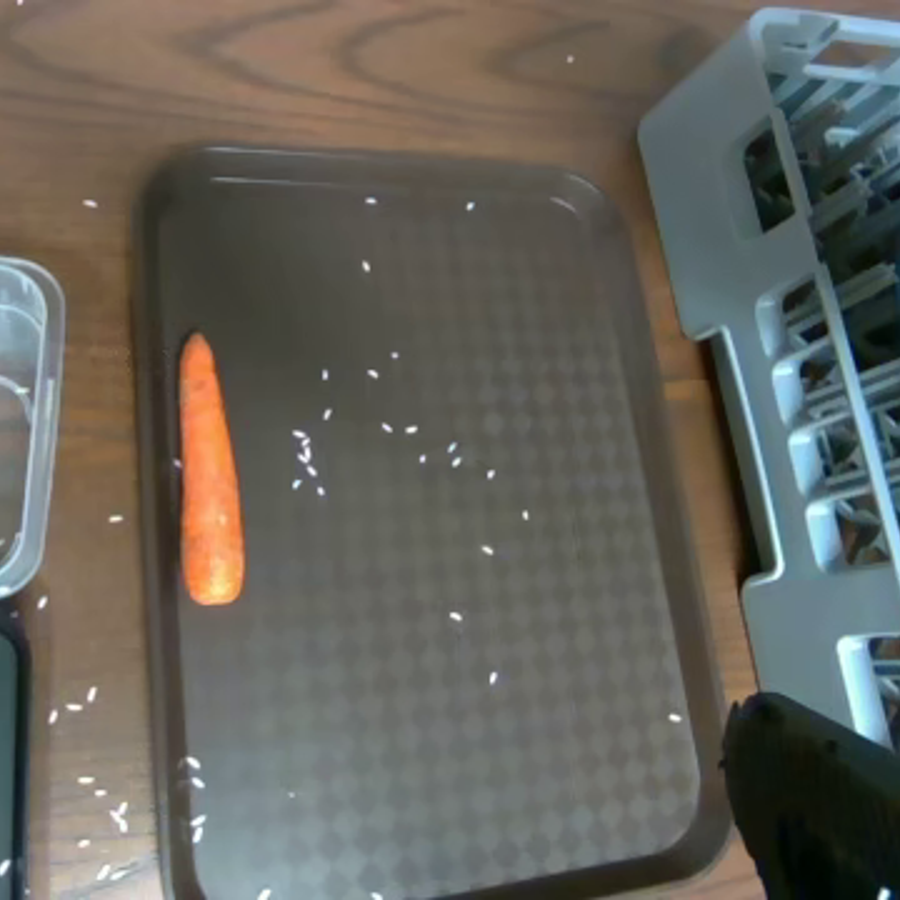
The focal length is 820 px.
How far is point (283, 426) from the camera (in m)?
0.424
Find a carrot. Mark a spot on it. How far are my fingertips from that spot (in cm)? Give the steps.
Where the fingertips would meet: pixel (327, 738), depth: about 9.5 cm
Carrot: pixel (211, 511), depth: about 37.9 cm
Forward = object depth - fingertip depth = 37.9 - 9.5 = 28.4 cm
Right of the fingertips: about -5.7 cm
Down from the fingertips: about -0.6 cm
Straight-line distance = sqrt(forward^2 + right^2 + down^2) = sqrt(28.4^2 + (-5.7)^2 + (-0.6)^2) = 29.0 cm
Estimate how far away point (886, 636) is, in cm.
39.3
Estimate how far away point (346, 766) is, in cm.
38.8
